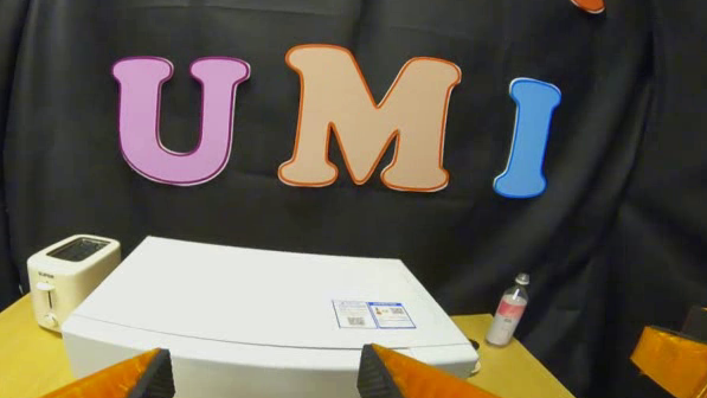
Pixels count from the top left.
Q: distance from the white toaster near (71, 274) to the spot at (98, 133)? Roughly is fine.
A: 0.39 m
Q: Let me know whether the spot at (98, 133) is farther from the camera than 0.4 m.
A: Yes
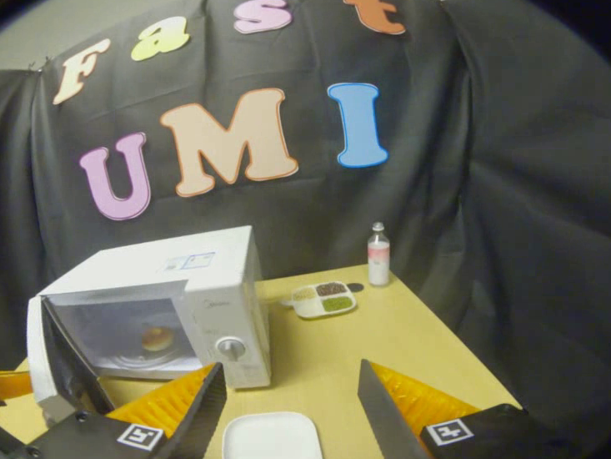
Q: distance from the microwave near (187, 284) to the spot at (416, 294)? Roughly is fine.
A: 0.86 m
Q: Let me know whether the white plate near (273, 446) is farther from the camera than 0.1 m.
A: Yes
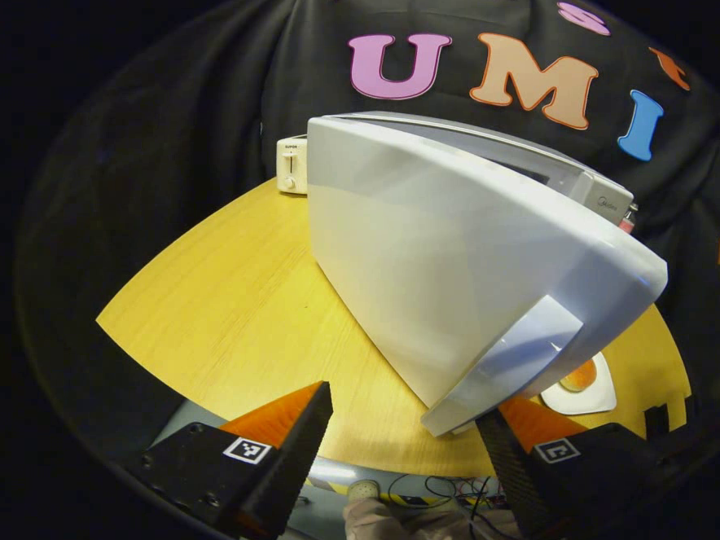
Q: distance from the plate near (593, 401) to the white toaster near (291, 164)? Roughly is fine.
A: 0.78 m
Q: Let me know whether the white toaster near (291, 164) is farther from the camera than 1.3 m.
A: No
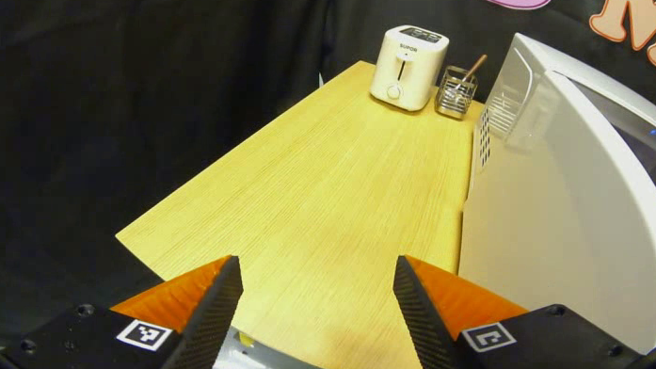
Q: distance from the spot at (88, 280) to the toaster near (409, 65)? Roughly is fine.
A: 0.86 m
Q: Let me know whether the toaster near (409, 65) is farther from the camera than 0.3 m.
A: Yes
